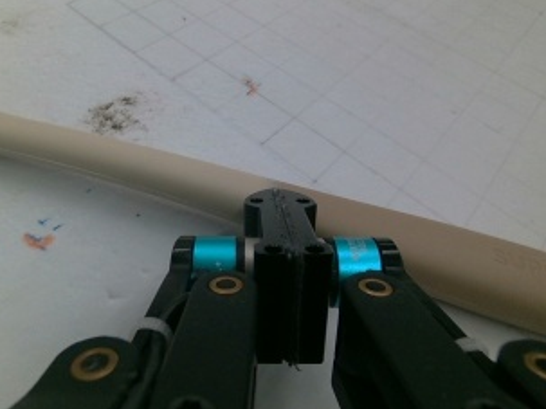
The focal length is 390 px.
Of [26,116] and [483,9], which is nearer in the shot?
[26,116]

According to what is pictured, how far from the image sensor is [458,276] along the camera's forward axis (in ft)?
0.331

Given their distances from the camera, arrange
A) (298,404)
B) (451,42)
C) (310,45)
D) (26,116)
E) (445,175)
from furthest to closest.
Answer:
(451,42) → (310,45) → (445,175) → (26,116) → (298,404)

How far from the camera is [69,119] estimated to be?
135 millimetres

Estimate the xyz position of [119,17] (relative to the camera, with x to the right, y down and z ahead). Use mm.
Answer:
(-70, -86, 173)

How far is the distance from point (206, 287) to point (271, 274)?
13mm

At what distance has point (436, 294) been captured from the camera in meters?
0.104

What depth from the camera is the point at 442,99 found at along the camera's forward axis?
0.178 m

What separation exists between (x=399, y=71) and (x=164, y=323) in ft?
0.533

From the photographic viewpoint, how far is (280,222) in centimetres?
8.7

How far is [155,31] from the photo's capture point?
171 mm

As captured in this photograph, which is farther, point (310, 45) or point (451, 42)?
point (451, 42)

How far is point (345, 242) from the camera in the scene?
0.274 feet

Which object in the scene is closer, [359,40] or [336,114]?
[336,114]

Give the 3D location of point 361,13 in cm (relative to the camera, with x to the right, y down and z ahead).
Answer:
(4.5, -9.9, 20.7)

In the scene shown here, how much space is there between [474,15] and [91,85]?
0.206 metres

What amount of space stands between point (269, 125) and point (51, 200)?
0.081m

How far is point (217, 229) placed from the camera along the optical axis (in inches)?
4.15

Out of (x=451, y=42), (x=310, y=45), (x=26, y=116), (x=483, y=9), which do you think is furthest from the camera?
(x=483, y=9)

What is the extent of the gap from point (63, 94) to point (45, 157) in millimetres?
36

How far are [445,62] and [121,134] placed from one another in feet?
0.508

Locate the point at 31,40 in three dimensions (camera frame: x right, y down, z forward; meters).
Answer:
(-0.101, -0.069, 0.154)

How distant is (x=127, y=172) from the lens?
11.9cm
